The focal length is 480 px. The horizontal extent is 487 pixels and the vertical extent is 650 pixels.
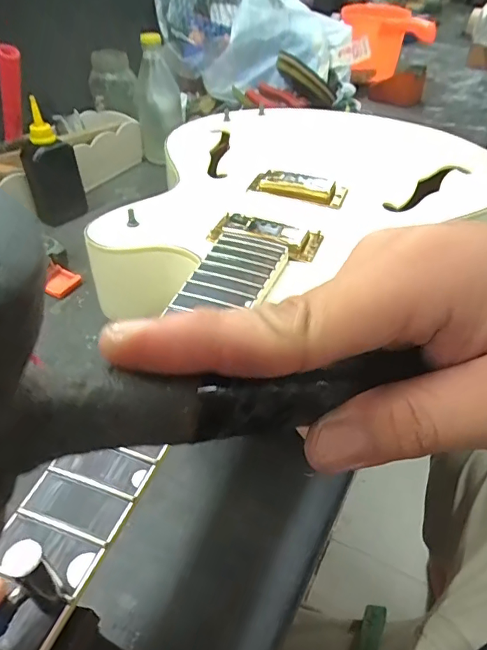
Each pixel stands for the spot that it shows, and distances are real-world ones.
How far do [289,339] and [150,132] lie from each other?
2.439ft

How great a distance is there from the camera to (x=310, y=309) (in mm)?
124

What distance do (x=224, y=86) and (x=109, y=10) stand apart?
23.9 cm

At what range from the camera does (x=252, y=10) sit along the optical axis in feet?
2.798

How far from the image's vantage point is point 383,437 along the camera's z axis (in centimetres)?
13.4

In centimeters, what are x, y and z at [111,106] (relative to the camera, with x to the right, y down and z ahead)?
(-20.9, -34.6, 79.0)

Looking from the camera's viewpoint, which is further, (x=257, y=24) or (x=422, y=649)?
(x=257, y=24)

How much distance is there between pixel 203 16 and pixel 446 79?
686 millimetres

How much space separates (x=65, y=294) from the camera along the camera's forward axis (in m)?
0.524

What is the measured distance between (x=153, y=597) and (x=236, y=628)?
5.6 centimetres

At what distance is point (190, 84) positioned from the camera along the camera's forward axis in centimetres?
94.5

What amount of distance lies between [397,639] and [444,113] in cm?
93.9

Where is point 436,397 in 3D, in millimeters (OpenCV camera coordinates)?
(55, 21, 131)

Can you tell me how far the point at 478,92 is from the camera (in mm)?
1063

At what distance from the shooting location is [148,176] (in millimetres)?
747

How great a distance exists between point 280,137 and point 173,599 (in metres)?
0.636

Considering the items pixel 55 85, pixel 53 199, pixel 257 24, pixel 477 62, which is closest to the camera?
pixel 53 199

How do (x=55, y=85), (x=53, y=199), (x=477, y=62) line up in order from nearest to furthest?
1. (x=53, y=199)
2. (x=55, y=85)
3. (x=477, y=62)

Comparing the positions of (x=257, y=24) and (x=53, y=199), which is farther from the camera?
(x=257, y=24)

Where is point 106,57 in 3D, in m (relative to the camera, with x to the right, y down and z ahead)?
(-0.212, -0.414, 0.776)

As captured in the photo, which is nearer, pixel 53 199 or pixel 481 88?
pixel 53 199

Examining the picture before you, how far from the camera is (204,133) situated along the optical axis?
0.610 meters

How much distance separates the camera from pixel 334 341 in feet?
0.404
